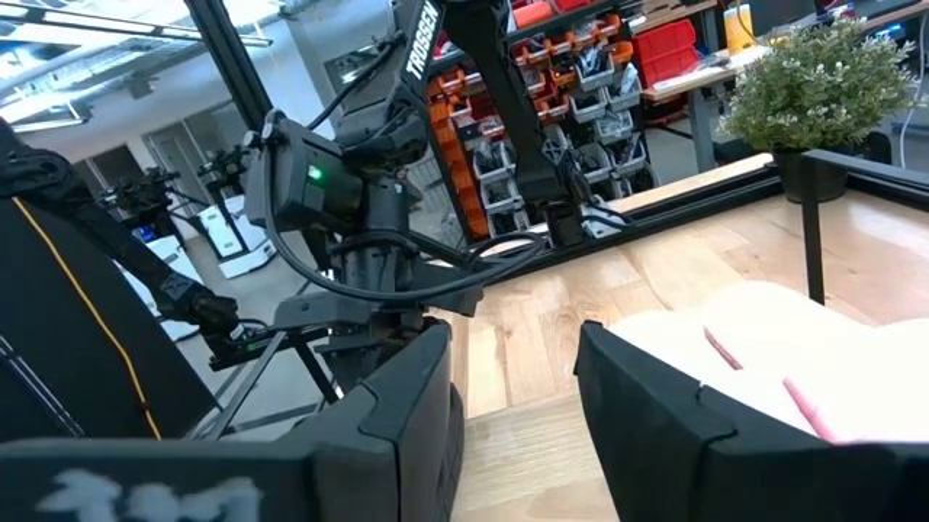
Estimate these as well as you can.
To point my fingers straight at the pink slides at (x=813, y=361), up or down in my image? -> down
Advance the TCP 63 mm along its approach direction: would it remain short of the pink slides at (x=813, y=361)? (Y/N) -> Y
For alignment with the pink slides at (x=813, y=361), would you move the gripper left or right? -> right
